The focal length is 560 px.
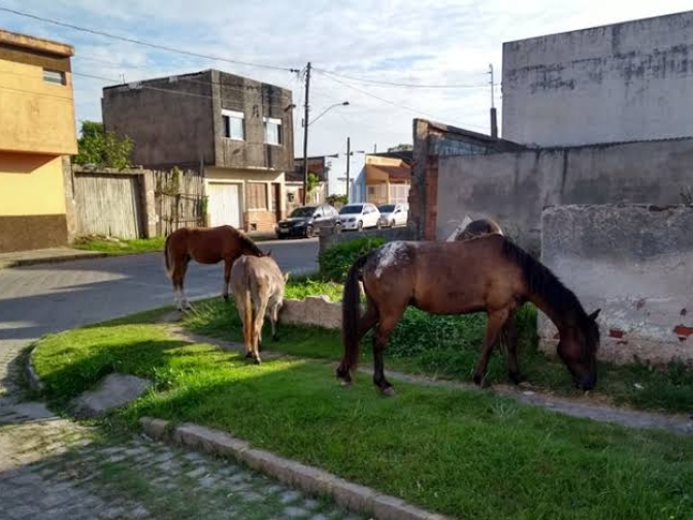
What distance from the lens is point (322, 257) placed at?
10463 millimetres

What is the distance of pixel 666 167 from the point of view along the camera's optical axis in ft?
31.5

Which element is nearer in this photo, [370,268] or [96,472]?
[96,472]

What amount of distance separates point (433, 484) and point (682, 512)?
1348 mm

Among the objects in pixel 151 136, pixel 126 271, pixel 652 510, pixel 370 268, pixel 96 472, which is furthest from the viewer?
pixel 151 136

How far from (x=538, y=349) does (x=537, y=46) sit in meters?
18.6

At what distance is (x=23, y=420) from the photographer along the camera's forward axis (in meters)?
5.56

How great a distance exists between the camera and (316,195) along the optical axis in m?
41.4

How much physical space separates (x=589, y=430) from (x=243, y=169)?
2810cm

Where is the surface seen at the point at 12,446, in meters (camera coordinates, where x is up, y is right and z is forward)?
(-1.63, -2.91, 4.93)

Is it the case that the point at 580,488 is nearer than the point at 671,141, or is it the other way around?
the point at 580,488

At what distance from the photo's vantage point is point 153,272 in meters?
15.2

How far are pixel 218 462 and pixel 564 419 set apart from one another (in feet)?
8.93

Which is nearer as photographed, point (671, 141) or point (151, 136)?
point (671, 141)

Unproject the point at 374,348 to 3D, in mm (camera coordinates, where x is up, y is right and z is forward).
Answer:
(-820, 264, 5233)

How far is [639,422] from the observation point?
14.8 ft

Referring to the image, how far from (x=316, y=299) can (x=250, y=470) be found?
11.9 ft

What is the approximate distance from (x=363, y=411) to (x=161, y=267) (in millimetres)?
12907

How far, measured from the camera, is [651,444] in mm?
3918

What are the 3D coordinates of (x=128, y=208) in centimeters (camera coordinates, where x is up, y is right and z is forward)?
(212, -904, 2338)

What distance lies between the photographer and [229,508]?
3665 mm

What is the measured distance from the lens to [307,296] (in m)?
7.86

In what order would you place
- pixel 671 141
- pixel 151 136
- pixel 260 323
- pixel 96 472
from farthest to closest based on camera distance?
1. pixel 151 136
2. pixel 671 141
3. pixel 260 323
4. pixel 96 472
